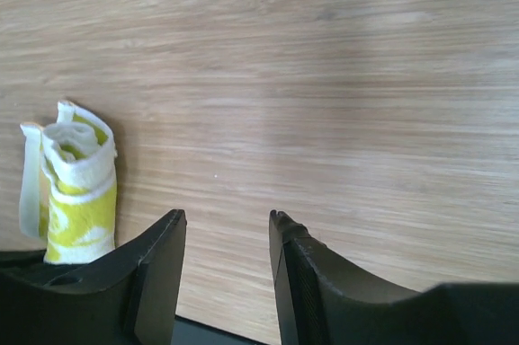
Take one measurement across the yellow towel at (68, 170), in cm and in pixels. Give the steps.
Actual size: about 12.8 cm
Endpoints: (68, 101), (68, 263)
Size in the image = 263 - 101 = 162 px
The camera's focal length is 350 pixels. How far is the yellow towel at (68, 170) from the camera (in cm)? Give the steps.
Depth = focal length * actual size / size in the image = 350 * 12.8 / 162 = 27.7 cm
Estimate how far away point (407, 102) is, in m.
0.178
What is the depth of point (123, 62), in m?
0.246
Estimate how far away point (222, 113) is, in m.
0.227
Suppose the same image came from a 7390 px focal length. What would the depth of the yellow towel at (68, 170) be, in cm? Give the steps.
Depth = focal length * actual size / size in the image = 7390 * 12.8 / 162 = 583.9 cm
